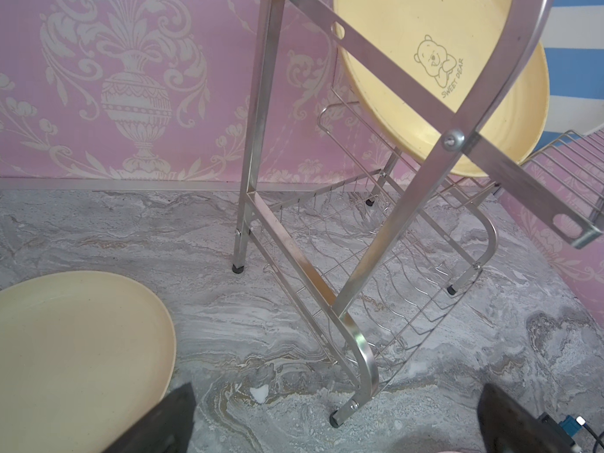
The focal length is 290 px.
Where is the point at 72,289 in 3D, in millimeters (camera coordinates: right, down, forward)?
(-253, 66, 358)

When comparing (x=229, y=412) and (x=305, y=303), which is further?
(x=305, y=303)

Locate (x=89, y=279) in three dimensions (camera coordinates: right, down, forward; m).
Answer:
(-0.238, 0.057, 0.363)

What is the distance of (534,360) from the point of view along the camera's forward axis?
0.463m

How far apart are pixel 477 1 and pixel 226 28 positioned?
0.961 feet

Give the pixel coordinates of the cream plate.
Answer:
(34, 361)

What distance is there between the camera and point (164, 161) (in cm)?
51.0

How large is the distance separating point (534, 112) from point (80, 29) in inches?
18.86

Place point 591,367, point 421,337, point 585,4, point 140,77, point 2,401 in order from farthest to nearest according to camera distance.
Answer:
point 591,367, point 421,337, point 140,77, point 2,401, point 585,4

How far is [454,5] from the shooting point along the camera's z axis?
24.8 centimetres

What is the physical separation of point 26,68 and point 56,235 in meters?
0.185

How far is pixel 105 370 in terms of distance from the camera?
0.328 metres

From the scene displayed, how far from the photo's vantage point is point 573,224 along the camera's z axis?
116 millimetres

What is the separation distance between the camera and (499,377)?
0.427 meters

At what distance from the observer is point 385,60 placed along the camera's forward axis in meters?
0.164

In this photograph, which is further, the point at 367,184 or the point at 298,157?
the point at 367,184

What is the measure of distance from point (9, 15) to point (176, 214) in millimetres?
254

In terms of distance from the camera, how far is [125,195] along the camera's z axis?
47.5 cm
